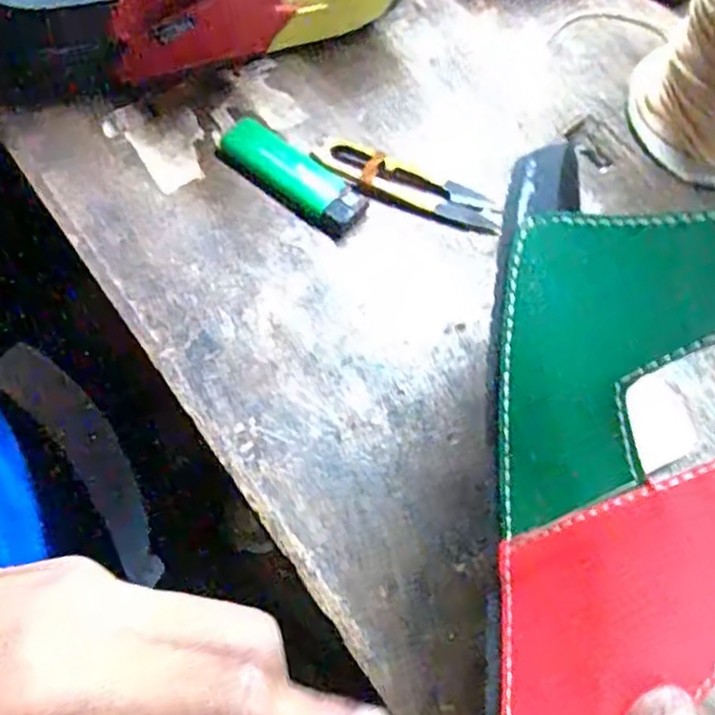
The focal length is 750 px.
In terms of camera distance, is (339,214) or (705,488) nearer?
(705,488)

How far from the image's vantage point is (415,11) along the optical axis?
435mm

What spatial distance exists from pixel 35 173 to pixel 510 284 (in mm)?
261

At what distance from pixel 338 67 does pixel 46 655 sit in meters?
0.336

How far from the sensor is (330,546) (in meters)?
0.302

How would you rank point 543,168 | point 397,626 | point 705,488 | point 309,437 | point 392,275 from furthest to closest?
point 392,275, point 309,437, point 397,626, point 543,168, point 705,488

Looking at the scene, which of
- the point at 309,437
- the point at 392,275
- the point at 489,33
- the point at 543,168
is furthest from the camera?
the point at 489,33

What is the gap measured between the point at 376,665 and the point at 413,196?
217mm

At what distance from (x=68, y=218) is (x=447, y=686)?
0.893 ft

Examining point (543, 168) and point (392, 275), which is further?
point (392, 275)

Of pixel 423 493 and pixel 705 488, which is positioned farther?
pixel 423 493

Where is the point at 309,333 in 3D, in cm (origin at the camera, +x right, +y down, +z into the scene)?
(-2.2, -1.1, 34.4)

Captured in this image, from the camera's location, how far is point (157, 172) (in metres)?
0.378

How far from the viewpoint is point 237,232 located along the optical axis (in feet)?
1.203

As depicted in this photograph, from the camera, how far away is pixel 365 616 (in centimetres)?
29.3

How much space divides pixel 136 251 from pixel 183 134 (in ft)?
0.238

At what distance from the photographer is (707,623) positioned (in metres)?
0.205

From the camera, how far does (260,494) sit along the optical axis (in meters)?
0.310

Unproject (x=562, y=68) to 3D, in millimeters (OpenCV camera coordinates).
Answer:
(114, -161, 416)

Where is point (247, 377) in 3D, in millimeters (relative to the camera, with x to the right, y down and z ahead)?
(-49, 9, 332)

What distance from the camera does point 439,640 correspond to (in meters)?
0.290

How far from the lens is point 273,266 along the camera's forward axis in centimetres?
35.8

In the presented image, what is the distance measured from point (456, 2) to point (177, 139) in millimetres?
181
